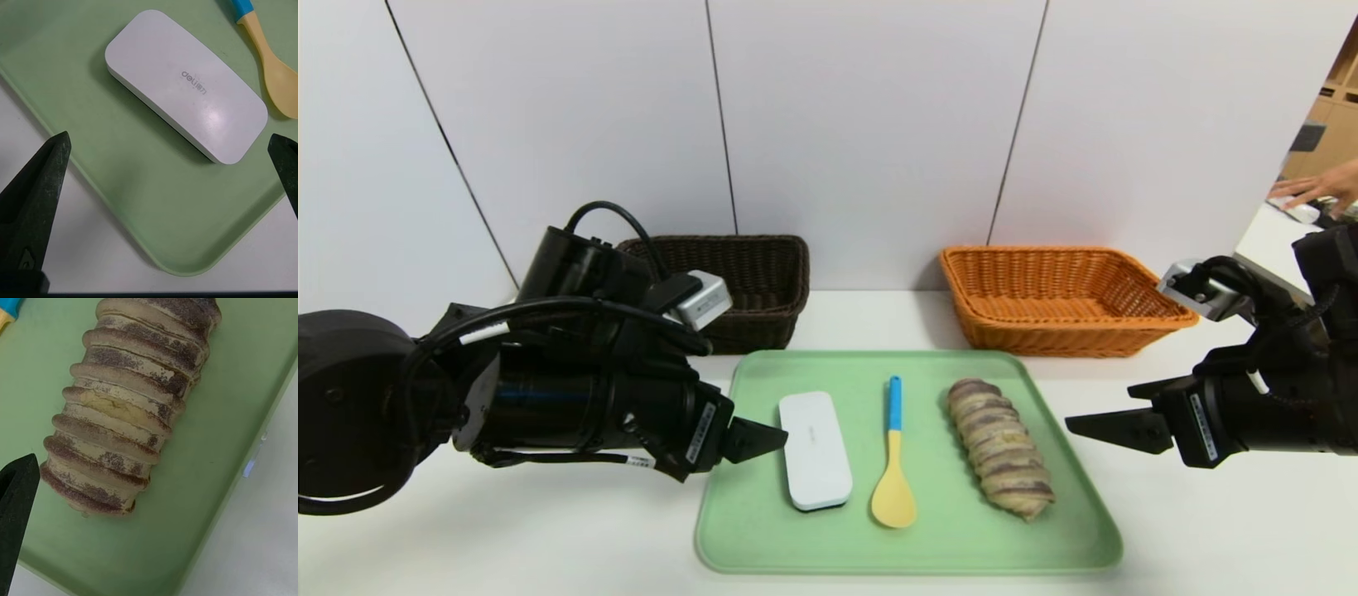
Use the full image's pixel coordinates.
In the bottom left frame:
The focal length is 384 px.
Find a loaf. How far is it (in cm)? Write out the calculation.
Pixel: (129, 398)
Edge pixels: (80, 362), (184, 409)
Apparent span = √((184 - 80)² + (409 - 362)²) = 114 px
True span ≈ 6.1 cm
Depth = focal length × true span / apparent span = 384 × 6.1 / 114 = 20.5 cm
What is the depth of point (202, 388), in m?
0.235
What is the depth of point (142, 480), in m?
0.211
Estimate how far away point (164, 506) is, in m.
0.233
